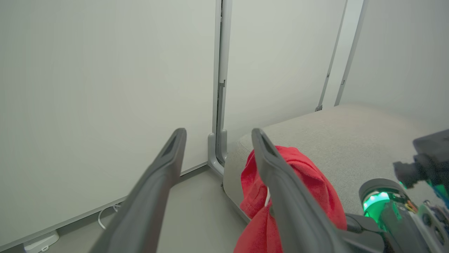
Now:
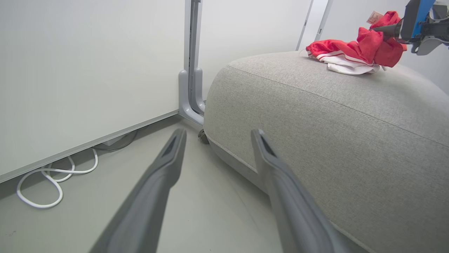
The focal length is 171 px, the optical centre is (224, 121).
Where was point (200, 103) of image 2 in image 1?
[225, 155]
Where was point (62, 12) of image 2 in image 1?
[138, 113]
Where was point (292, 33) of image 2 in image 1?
[314, 86]
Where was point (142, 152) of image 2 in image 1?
[177, 196]
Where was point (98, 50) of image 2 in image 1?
[155, 130]
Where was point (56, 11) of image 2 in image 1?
[134, 113]
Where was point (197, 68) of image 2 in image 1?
[222, 129]
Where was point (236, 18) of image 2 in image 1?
[255, 89]
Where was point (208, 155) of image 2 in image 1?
[227, 203]
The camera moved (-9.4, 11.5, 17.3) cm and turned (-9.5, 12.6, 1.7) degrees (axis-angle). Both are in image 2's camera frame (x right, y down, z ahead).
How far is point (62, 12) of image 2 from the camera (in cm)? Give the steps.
Same point in image 1: (138, 113)
Lens distortion: too large to triangulate
Depth by eye ~ 32.7 cm
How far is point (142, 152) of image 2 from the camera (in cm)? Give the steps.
Same point in image 1: (177, 196)
Lens distortion: small
Without the rotation = (177, 196) rotated by (9.5, -12.6, -1.7) degrees = (139, 171)
Parallax in y = 171 - 152 = 19 px
Pixels from centre = 171 - 121 = 50 px
Depth = (focal length * move down - pixels from centre * move ahead) / parallax = (171 * 11.5 - 50 * 17.3) / 19 = (1966.5 - 865) / 19 = 1101.5 / 19 = 58.0 cm
